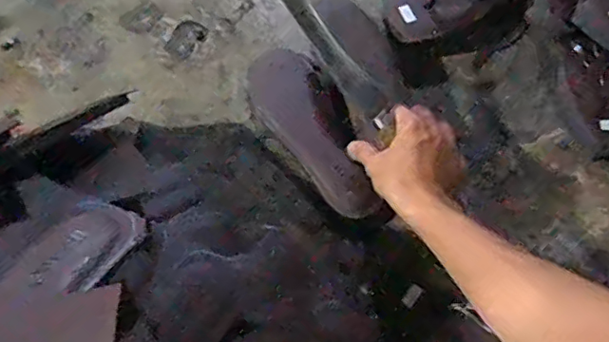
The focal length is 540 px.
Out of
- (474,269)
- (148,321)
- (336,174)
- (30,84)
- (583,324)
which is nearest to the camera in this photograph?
(583,324)

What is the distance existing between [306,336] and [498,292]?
236 millimetres

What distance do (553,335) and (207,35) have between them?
53.8cm

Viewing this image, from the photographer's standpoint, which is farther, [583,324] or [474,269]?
[474,269]

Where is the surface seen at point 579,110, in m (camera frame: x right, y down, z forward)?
(0.327, -0.071, 0.646)

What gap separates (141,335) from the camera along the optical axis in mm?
530

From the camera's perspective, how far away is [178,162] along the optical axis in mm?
620

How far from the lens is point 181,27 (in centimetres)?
72.0

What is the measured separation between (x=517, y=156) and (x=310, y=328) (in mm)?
317

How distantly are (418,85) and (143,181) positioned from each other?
1.115ft

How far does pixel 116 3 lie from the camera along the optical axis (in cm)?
74.9

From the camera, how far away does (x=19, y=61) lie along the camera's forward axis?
69.7 cm

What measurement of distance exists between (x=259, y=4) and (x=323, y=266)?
0.36 meters

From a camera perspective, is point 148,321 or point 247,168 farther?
point 247,168

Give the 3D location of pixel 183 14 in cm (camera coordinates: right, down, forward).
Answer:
(-15.7, -20.3, 72.8)

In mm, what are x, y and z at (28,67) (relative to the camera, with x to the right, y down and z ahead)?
(-343, -127, 694)

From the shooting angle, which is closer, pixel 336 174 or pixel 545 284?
pixel 545 284

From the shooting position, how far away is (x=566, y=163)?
2.078ft

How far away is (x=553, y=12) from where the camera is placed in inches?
26.10

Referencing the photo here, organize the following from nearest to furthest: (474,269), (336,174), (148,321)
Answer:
1. (474,269)
2. (148,321)
3. (336,174)

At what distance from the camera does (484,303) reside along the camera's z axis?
40.7cm

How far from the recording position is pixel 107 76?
69.4cm

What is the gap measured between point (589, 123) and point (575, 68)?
69mm
